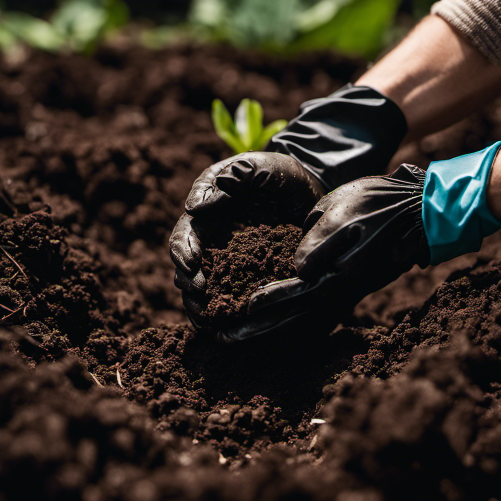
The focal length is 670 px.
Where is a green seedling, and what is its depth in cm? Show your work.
Location: (244, 125)
Endpoints: (212, 116), (274, 134)
Apparent size = sqrt((274 - 212)**2 + (134 - 116)**2) = 65 px
Actual size ~ 6.6 cm
Distance = focal length * actual size / apparent size = 670 * 6.6 / 65 = 68.0 cm
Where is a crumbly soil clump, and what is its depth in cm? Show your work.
Location: (248, 268)
Endpoints: (205, 311), (293, 225)
Apparent size = sqrt((293 - 205)**2 + (311 - 225)**2) = 123 px
Actual size ~ 9.2 cm
Distance = focal length * actual size / apparent size = 670 * 9.2 / 123 = 50.1 cm
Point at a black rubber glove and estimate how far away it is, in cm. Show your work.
Location: (319, 157)
Endpoints: (171, 255), (394, 102)
Apparent size = sqrt((394 - 171)**2 + (255 - 102)**2) = 270 px
Actual size ~ 23.4 cm
Distance = focal length * actual size / apparent size = 670 * 23.4 / 270 = 58.1 cm
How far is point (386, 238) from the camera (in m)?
0.495
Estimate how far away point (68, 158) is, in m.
0.698
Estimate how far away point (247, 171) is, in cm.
50.6
